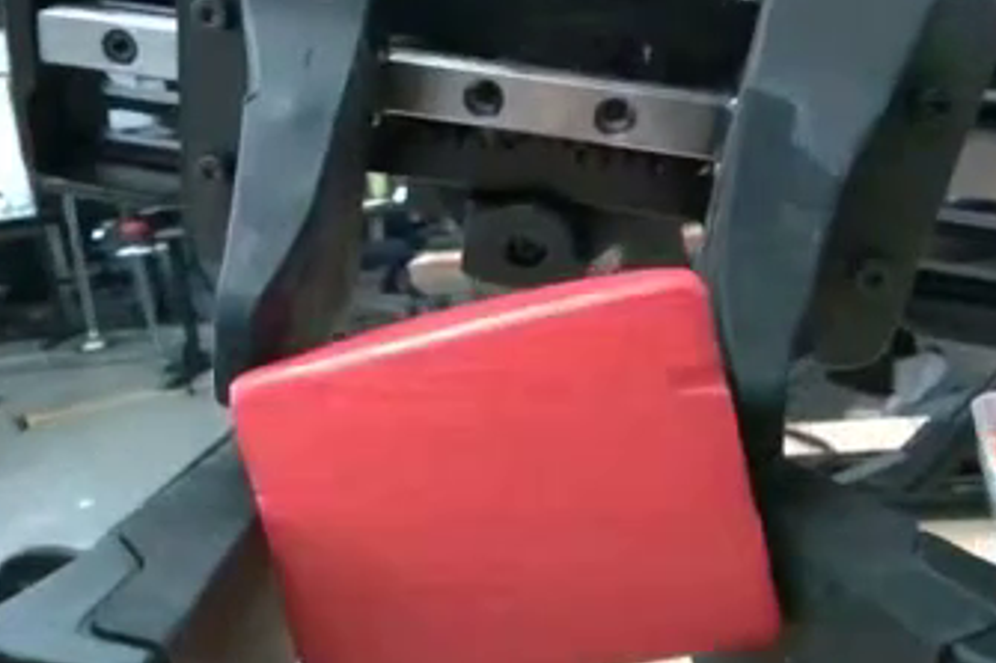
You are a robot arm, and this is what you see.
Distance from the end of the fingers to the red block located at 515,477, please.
Approx. 2.8 centimetres

